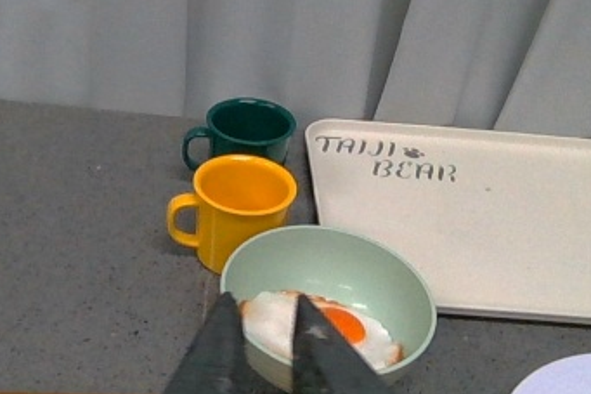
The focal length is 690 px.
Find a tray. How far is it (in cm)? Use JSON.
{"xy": [524, 226], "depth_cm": 59.9}
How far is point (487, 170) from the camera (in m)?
0.67
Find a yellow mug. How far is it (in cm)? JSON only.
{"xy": [231, 214], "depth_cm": 47.7}
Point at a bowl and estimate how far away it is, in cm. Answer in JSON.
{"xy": [335, 264], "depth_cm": 48.1}
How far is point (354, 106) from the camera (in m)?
0.71
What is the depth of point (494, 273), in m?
0.54
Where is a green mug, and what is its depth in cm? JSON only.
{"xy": [241, 125], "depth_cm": 61.4}
